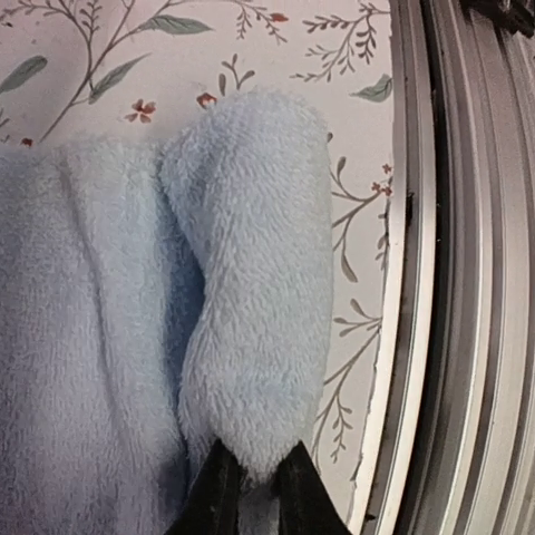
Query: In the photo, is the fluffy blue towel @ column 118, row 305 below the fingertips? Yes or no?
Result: no
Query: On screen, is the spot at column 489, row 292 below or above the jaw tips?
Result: above
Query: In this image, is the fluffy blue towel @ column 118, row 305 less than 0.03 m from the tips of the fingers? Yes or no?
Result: no
